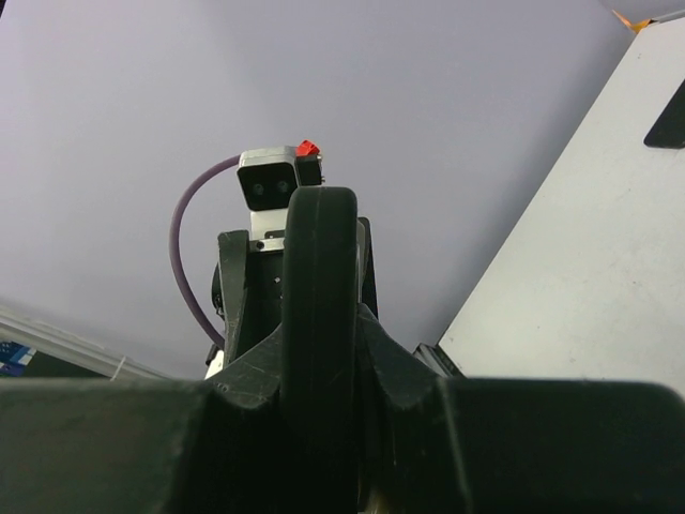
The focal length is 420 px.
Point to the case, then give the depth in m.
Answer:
(318, 311), 0.078 m

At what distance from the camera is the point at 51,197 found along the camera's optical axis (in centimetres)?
69.6

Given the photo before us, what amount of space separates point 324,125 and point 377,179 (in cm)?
13.7

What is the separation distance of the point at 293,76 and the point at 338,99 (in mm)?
85

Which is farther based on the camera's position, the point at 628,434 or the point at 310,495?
the point at 310,495

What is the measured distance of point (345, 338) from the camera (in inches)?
3.05

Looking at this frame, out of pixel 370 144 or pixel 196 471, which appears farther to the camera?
pixel 370 144

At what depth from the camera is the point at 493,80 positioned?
2.561 ft

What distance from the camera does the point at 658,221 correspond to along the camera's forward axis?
0.557 metres

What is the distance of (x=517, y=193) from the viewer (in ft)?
2.793

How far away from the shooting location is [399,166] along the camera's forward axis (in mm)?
792

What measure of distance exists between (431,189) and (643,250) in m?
0.366

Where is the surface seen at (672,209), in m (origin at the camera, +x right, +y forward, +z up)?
(0.437, 0.547, 0.061)

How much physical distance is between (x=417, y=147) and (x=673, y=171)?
39.0 centimetres

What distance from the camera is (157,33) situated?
2.167 ft

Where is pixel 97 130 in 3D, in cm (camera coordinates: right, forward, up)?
(-39.6, 68.2, 20.5)

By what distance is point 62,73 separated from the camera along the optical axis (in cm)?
65.2

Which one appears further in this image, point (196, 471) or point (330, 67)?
point (330, 67)
